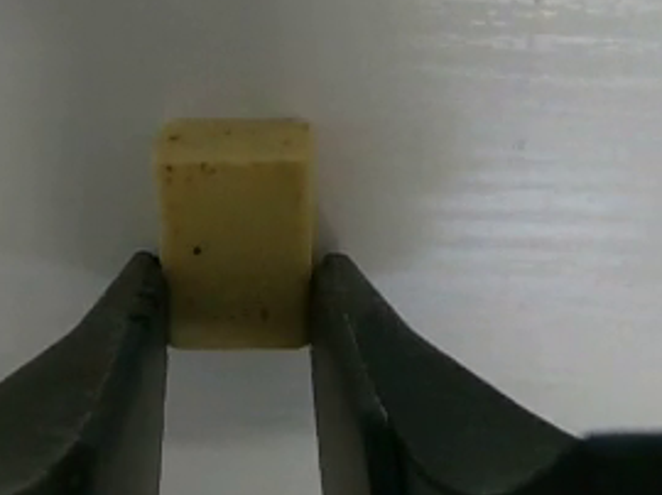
(1) Can you measure the point at (x=386, y=60) to the point at (x=270, y=231) in mm? Number only.
Solution: 28
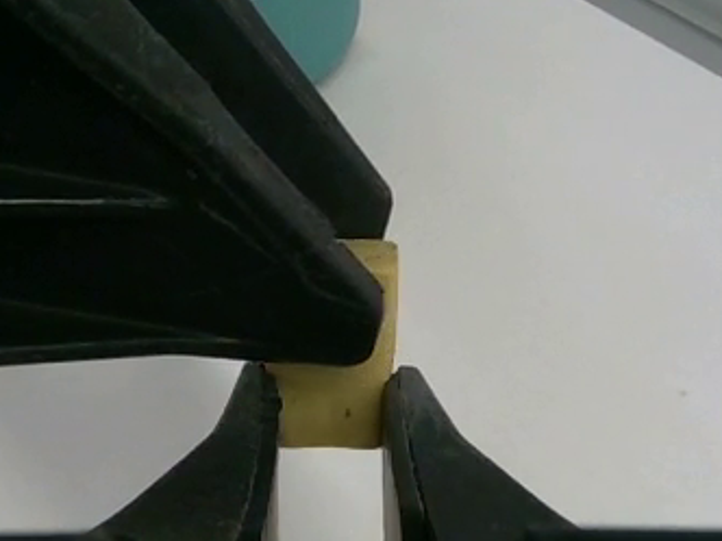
(2) Can you measure the point at (x=525, y=329) to the point at (x=118, y=231) in mm? Number only.
Solution: 336
